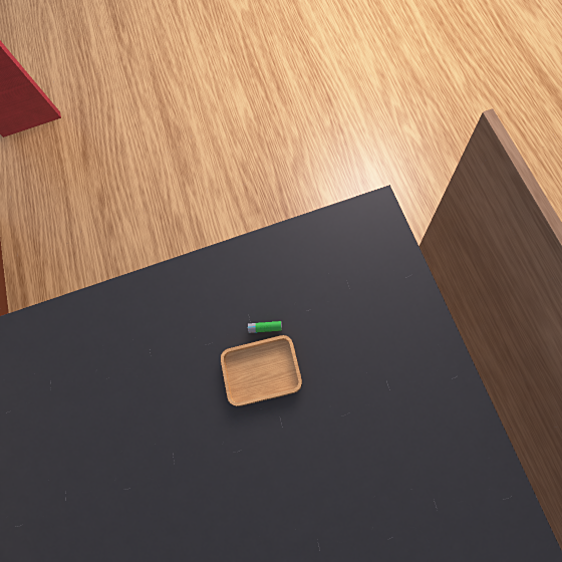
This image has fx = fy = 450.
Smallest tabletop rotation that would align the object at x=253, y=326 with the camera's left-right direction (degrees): 3
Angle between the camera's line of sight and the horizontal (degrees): 70
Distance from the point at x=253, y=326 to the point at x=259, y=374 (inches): 3.6
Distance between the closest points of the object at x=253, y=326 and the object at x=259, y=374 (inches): 0.5
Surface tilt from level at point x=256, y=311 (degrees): 0
